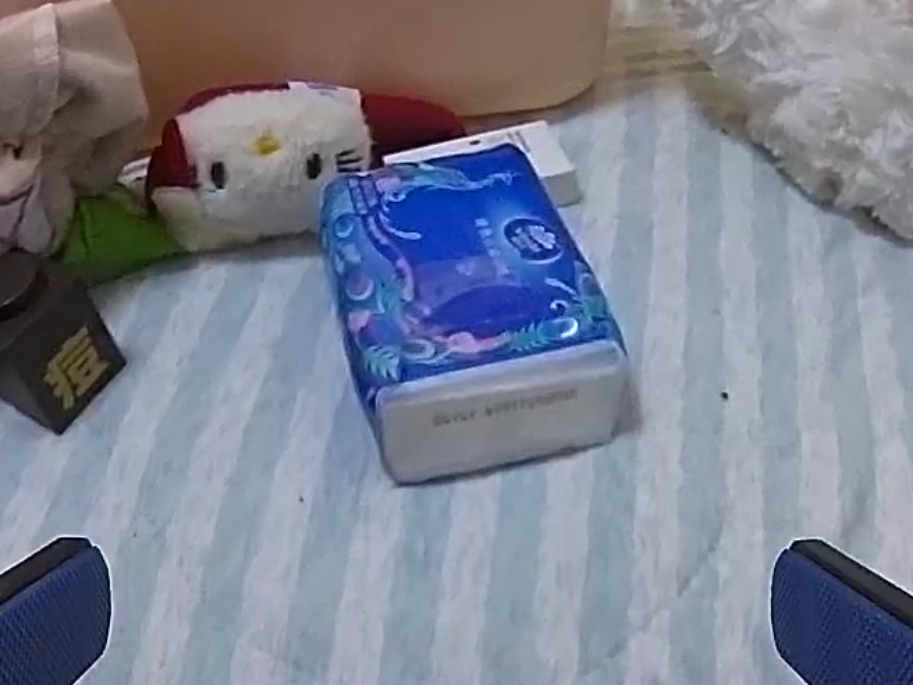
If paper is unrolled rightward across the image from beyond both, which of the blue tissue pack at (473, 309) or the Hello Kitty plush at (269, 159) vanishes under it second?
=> the blue tissue pack
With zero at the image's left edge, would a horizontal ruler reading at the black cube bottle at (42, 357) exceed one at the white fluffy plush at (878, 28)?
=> no
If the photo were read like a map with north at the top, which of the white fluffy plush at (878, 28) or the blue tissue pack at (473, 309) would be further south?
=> the blue tissue pack
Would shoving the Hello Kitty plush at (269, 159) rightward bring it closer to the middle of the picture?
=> yes
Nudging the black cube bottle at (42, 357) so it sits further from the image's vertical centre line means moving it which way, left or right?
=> left
